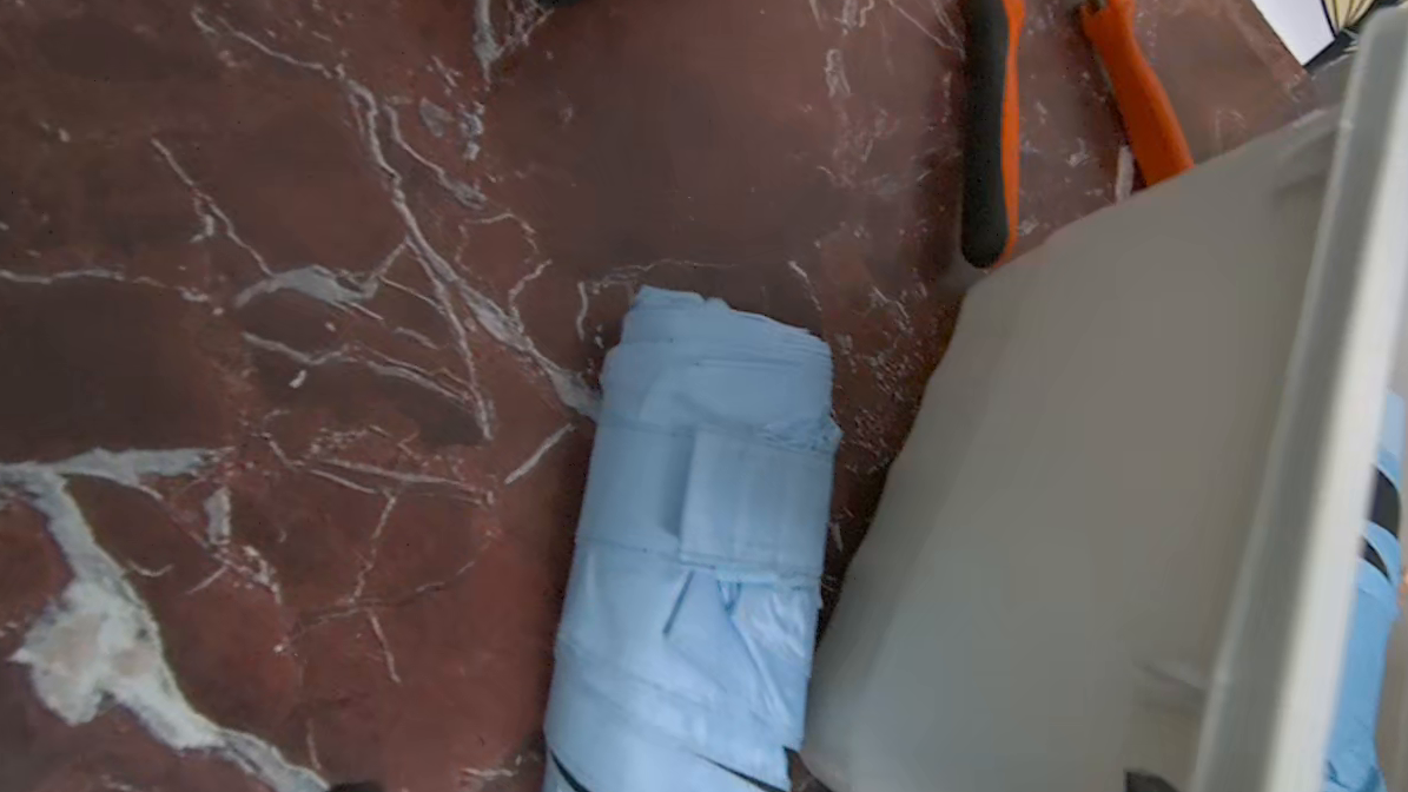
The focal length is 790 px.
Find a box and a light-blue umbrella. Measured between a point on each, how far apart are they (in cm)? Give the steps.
Box: at (1084, 516), depth ≈ 16.7 cm
Light-blue umbrella: at (694, 591), depth ≈ 18.2 cm
Gap in the image plane ≈ 8.5 cm
Depth gap = 18.2 − 16.7 = 1.5 cm
Straight-line distance = √(gap in the image plane² + depth gap²) = √(8.5² + 1.5²) = 8.6 cm
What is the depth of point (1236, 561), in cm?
12.7
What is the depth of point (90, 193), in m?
0.167
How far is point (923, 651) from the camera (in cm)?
18.8
